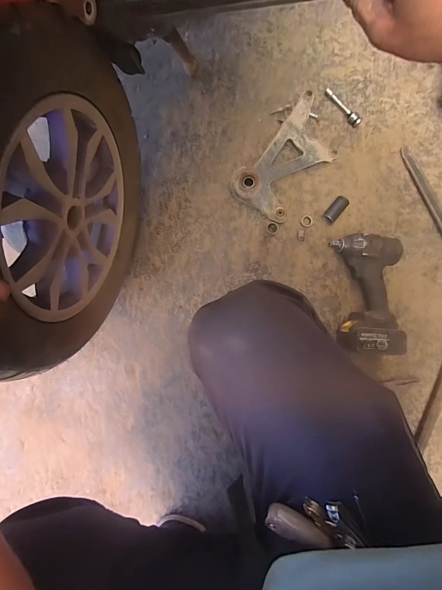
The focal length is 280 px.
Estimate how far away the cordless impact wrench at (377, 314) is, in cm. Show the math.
Opposite edges: (366, 234), (371, 352)
True size across the view ≈ 24.9 cm
Apparent size = √((371 − 366)² + (352 − 234)²) = 118 px
Distance from the camera = focal length × true size / apparent size = 280 × 24.9 / 118 = 59.1 cm
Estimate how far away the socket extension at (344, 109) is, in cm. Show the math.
Opposite edges: (324, 90), (358, 125)
True size across the view ≈ 10.8 cm
Apparent size = √((358 − 324)² + (125 − 90)²) = 49 px
Distance from the camera = focal length × true size / apparent size = 280 × 10.8 / 49 = 61.7 cm
